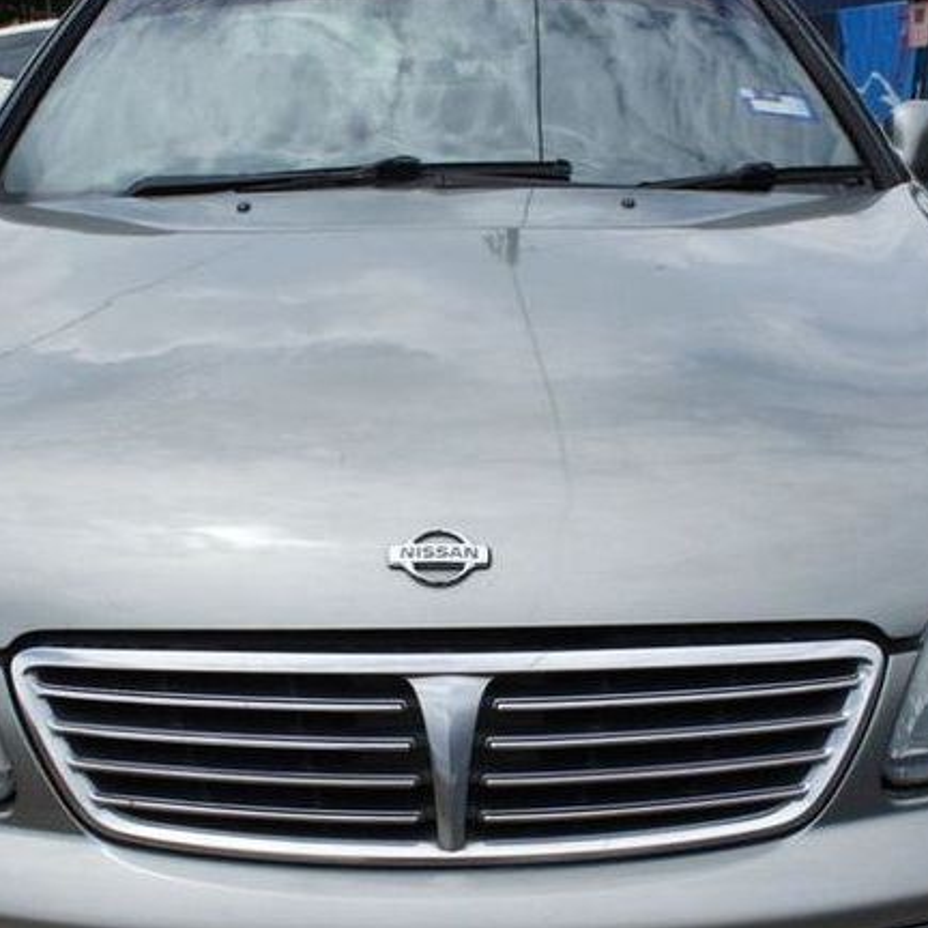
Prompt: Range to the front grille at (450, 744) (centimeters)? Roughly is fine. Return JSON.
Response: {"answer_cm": 204}

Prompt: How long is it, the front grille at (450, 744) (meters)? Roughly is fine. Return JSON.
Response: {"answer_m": 0.76}

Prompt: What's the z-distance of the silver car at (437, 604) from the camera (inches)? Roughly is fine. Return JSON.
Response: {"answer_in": 81}

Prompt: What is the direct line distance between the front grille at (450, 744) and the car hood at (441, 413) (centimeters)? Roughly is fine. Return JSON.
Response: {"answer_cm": 40}

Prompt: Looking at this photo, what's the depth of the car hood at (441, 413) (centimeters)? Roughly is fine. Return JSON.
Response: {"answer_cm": 228}

